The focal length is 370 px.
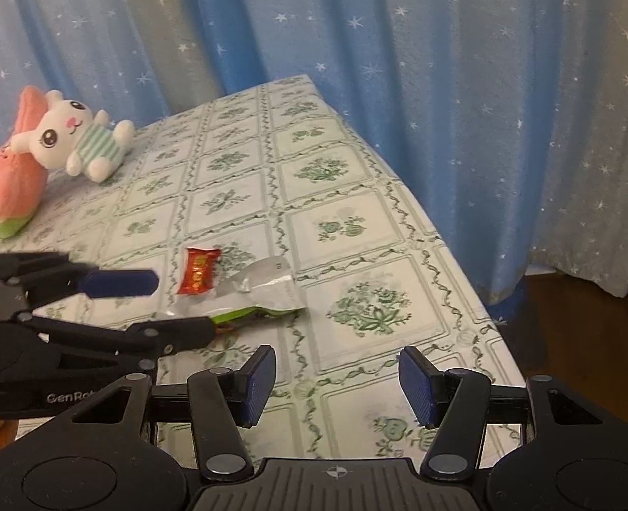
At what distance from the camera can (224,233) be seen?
1.115 feet

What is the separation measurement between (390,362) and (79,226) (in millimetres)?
424

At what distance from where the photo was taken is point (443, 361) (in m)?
0.205

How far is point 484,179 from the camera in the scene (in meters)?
0.787

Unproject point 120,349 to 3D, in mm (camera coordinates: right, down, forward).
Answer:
(-84, 40, 145)

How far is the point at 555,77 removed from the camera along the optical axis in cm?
63.9

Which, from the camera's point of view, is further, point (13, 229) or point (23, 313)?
point (13, 229)

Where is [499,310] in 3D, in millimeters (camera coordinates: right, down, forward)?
(568, 168, 1058)

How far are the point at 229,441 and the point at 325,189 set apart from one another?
0.992ft

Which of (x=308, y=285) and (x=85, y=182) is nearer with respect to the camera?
(x=308, y=285)

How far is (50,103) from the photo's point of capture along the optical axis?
0.467 meters

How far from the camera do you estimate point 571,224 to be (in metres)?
0.928

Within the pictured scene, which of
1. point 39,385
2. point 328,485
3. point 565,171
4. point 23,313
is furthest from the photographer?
point 565,171

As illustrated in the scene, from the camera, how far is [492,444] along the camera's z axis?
0.153 meters

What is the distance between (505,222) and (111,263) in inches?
32.96

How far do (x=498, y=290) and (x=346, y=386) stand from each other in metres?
0.947

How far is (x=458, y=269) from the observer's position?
251 millimetres

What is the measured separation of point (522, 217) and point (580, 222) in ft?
0.809

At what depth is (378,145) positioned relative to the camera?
80.7 cm

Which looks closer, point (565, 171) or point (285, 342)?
point (285, 342)

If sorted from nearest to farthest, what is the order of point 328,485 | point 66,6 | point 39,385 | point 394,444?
1. point 328,485
2. point 39,385
3. point 394,444
4. point 66,6

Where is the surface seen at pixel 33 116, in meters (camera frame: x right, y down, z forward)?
(-0.447, -0.220, 0.449)

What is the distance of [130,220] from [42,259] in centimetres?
22.7
